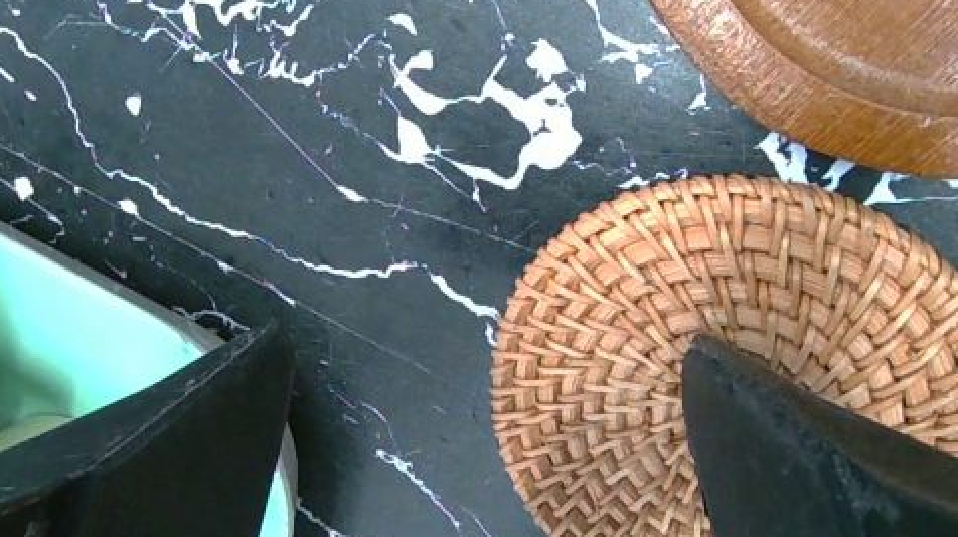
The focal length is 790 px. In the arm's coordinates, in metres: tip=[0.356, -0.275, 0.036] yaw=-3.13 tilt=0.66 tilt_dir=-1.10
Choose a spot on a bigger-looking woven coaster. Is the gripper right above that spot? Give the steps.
Bigger-looking woven coaster: pixel (795, 274)
Going straight down, the gripper lands at: (506, 323)
Offset right in the image ≈ 0.054 m
Offset up in the image ≈ 0.018 m
Image right, in the arm's axes = (cos(yaw), sin(yaw)) = (cos(-3.13), sin(-3.13)) = (-1.000, -0.012)
Image up, in the arm's axes = (-sin(yaw), cos(yaw)) = (0.012, -1.000)
Move = offset right * image right + offset up * image up = 0.054 * (-1.000, -0.012) + 0.018 * (0.012, -1.000) = (-0.054, -0.019) m
Target = tip + move = (0.356, -0.275) + (-0.054, -0.019) = (0.302, -0.294) m
Length of the move = sqrt((-0.054)^2 + (-0.019)^2) = 0.057 m
Lined up (within 0.02 m)? 0.057 >= 0.02, so no
